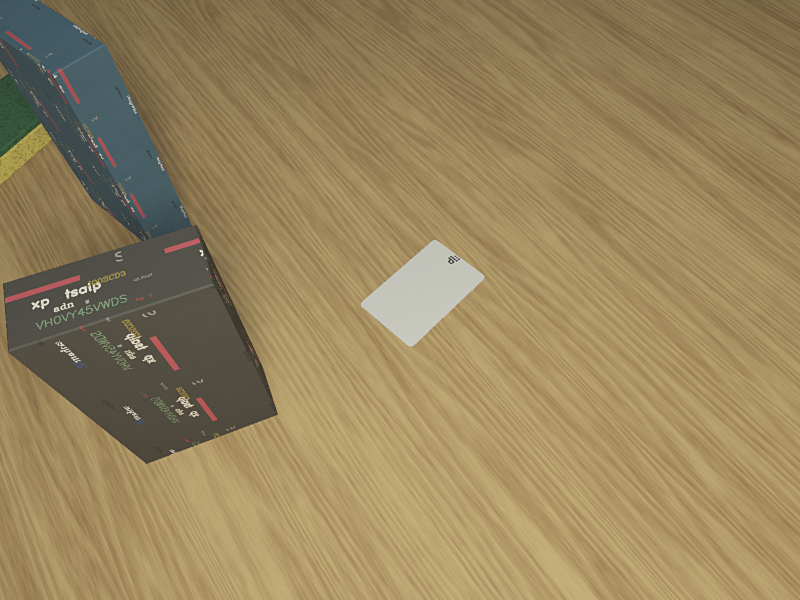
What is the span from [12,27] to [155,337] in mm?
226

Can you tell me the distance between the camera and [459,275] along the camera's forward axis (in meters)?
0.476

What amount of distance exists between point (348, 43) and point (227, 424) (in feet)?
1.383

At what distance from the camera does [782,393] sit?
1.390ft

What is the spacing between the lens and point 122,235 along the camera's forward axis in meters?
0.500

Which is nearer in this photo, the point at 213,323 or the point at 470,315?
the point at 213,323

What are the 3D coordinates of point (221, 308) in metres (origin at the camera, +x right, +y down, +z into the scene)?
(-0.086, 0.004, 0.294)

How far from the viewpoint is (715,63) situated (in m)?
0.609

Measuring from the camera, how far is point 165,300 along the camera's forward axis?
27.3cm

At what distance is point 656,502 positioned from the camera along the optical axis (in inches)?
15.18

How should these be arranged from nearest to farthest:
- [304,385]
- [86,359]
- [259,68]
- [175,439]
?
1. [86,359]
2. [175,439]
3. [304,385]
4. [259,68]

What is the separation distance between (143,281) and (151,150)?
0.604 feet

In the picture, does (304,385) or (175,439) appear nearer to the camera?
(175,439)

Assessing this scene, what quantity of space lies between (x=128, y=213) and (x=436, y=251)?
0.238m

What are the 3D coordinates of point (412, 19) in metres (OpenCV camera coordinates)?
(0.013, -0.300, 0.650)

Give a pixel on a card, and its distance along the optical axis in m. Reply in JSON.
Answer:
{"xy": [422, 292], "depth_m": 0.468}

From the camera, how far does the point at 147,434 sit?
0.368 m

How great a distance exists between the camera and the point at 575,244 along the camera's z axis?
492mm
